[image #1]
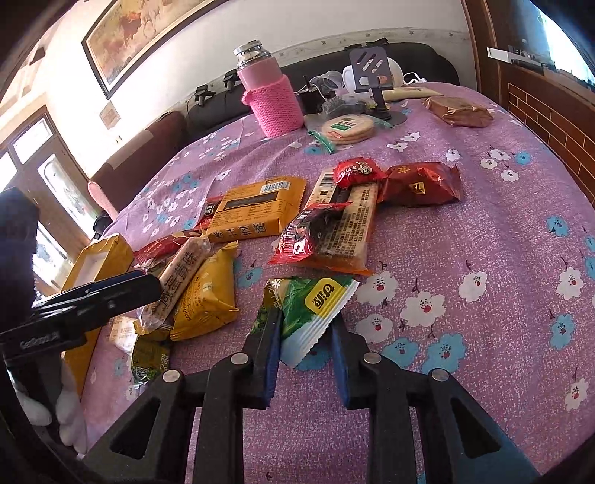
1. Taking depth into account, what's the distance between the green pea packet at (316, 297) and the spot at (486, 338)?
My estimate is 10.1 cm.
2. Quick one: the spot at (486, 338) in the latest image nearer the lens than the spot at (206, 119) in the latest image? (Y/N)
Y
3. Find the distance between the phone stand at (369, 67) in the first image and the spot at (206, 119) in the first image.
Approximately 147.6 cm.
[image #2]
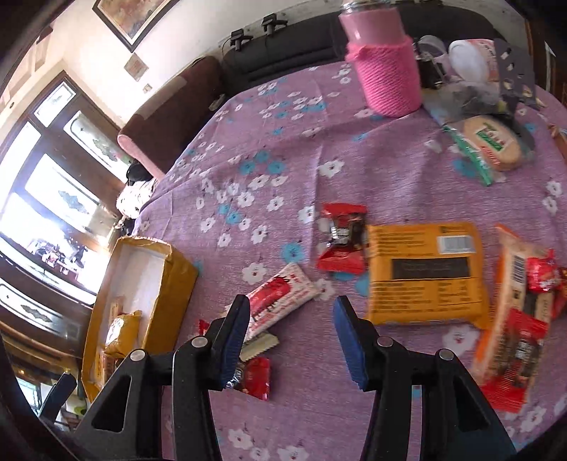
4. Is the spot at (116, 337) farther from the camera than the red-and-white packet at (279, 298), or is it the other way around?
Looks like the spot at (116, 337).
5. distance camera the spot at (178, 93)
Estimated at 105.3 cm.
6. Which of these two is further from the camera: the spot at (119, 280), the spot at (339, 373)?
The more distant is the spot at (119, 280).
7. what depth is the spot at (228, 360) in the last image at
The depth is 7.3 cm.
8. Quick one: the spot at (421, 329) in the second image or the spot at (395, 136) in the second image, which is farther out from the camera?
It's the spot at (395, 136) in the second image.
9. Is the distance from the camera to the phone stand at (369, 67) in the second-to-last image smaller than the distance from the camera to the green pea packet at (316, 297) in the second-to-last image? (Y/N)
N
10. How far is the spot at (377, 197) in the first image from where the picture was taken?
Looks like 16.8 cm.
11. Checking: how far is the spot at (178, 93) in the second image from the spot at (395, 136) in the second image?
Estimated: 149.2 cm.
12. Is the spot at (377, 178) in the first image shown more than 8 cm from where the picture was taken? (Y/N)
Y
